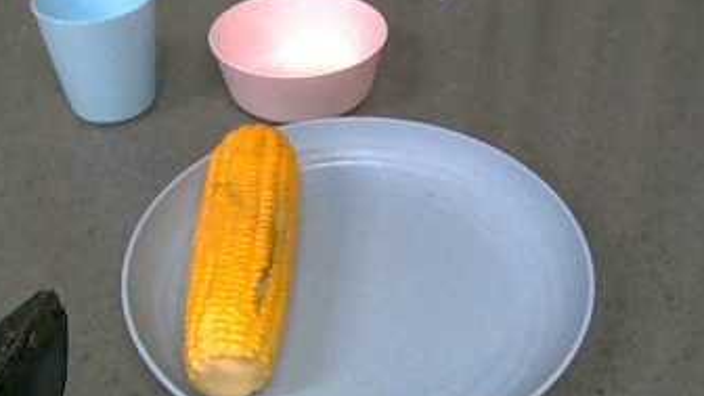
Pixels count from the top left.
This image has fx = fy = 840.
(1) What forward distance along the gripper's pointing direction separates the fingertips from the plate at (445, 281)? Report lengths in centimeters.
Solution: 25
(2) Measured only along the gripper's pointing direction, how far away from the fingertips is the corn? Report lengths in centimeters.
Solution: 22
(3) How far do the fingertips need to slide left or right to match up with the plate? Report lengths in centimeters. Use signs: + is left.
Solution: -4
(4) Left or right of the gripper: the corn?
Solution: left
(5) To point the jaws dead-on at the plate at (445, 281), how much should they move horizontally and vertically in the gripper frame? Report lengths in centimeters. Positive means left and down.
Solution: -4, 21
